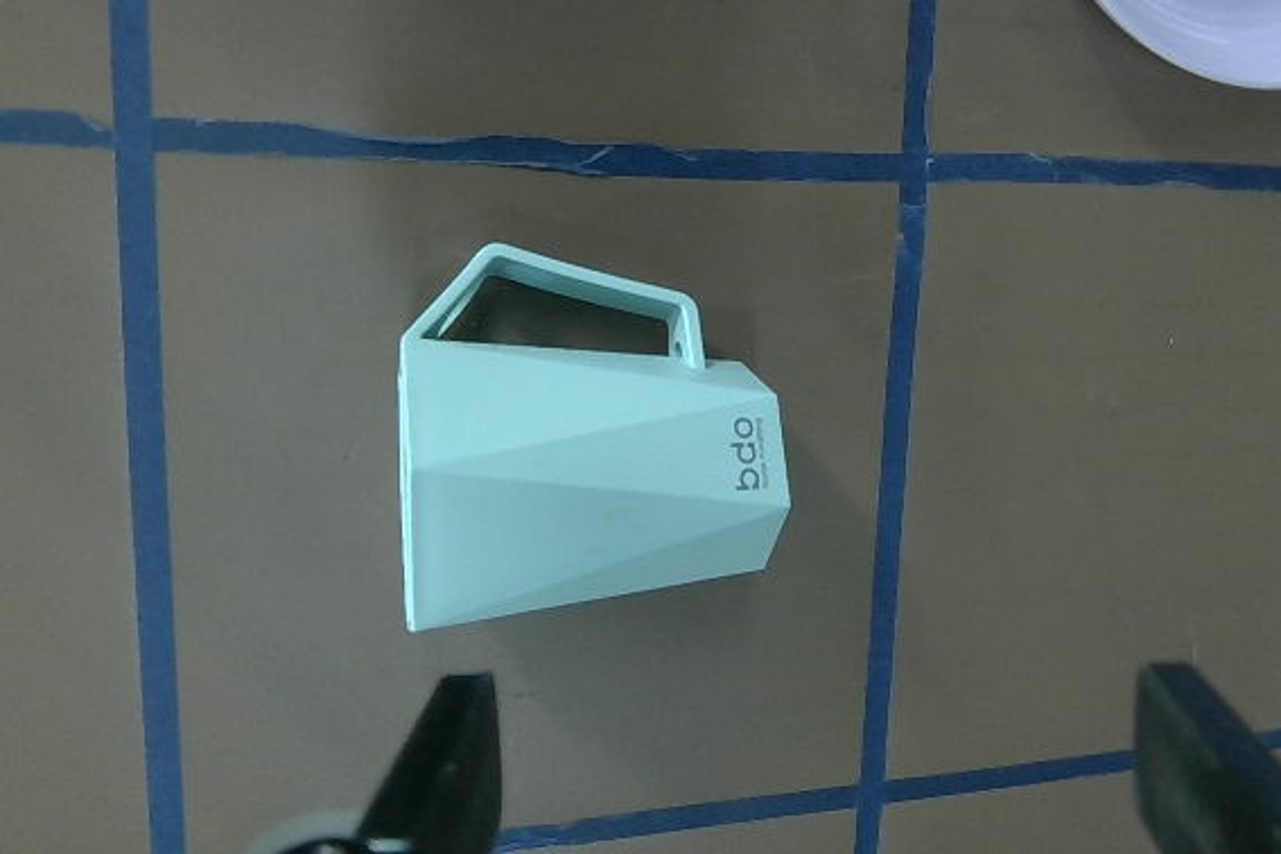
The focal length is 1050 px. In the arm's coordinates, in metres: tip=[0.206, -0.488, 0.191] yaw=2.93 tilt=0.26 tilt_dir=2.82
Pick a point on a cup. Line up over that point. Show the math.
Cup: at (579, 480)
Spot straight below the gripper: (653, 463)
Gap right in the image ≈ -0.021 m
Gap up in the image ≈ -0.001 m
Image right, in the arm's axes = (cos(yaw), sin(yaw)) = (cos(2.93), sin(2.93)) = (-0.978, 0.210)
Image up, in the arm's axes = (-sin(yaw), cos(yaw)) = (-0.210, -0.978)
Move = gap right × image right + gap up × image up = -0.021 × (-0.978, 0.210) + (-0.001) × (-0.210, -0.978) = (0.021, -0.003) m
Goal = tip + move = (0.206, -0.488) + (0.021, -0.003) = (0.227, -0.491) m
Length of the move = √(0.021² + (-0.003)²) = 0.021 m
Lined up to begin with (within 0.02 m)? 0.021 ≥ 0.02, so no
